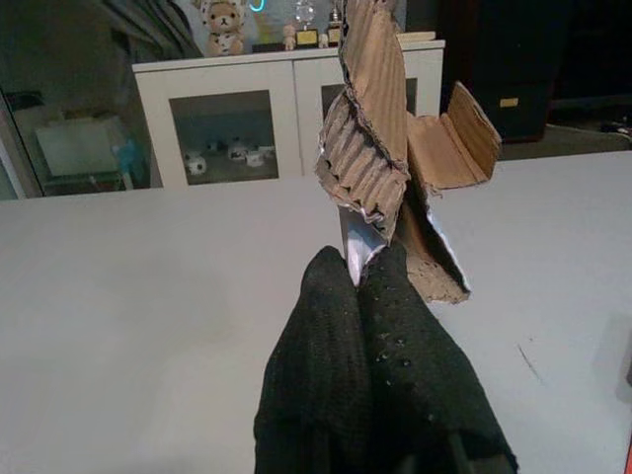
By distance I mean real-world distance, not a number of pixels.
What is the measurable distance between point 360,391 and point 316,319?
1.4 cm

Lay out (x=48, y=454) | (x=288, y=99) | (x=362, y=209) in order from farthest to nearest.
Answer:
(x=288, y=99) > (x=48, y=454) > (x=362, y=209)

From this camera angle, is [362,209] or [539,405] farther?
[539,405]

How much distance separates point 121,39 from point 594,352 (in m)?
1.395

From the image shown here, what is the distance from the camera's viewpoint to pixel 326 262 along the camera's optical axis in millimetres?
92

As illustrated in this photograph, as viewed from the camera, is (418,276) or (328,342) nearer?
(328,342)

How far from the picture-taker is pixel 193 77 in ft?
2.944

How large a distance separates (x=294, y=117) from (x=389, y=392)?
0.950 metres

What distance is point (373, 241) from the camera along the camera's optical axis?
100mm

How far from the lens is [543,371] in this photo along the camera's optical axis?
23.3 cm

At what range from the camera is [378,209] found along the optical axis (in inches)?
3.99

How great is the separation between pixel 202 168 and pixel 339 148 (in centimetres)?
97.0

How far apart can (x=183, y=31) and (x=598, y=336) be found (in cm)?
123.6

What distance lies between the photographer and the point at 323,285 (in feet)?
0.258

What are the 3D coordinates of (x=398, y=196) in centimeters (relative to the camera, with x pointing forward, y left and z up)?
(10.5, -2.1, 1.0)

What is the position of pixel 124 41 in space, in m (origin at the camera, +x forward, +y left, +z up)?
(1.203, 0.582, 0.583)

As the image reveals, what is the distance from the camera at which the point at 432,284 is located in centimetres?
12.2

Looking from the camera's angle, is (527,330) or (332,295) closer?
(332,295)

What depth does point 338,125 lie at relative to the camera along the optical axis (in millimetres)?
113

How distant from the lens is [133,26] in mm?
1110

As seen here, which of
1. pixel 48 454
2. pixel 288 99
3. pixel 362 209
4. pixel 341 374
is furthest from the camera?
pixel 288 99

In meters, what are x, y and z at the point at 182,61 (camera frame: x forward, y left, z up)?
(0.886, 0.301, 0.385)

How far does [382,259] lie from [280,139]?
3.012 ft
